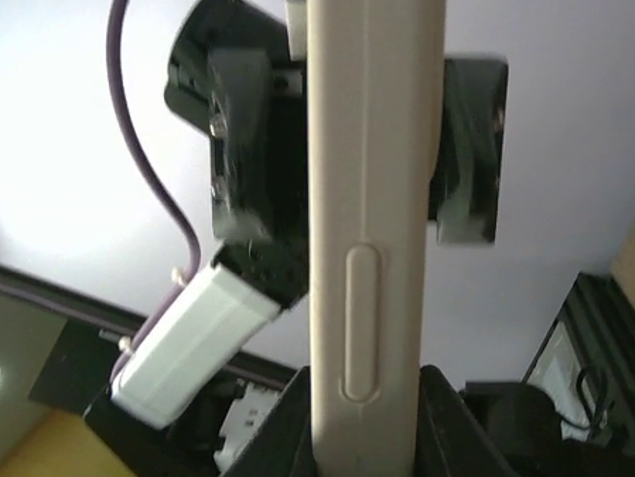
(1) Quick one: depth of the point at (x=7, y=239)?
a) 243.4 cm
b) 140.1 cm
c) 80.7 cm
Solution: c
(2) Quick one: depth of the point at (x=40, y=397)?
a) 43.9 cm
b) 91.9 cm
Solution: b
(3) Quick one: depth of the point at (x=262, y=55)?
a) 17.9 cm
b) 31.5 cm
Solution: a
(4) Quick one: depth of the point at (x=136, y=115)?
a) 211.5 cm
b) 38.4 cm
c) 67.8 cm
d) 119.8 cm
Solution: c
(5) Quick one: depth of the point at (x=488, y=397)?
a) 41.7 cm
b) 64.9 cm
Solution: a
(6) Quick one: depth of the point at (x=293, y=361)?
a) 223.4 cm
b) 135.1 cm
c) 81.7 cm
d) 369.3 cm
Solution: c
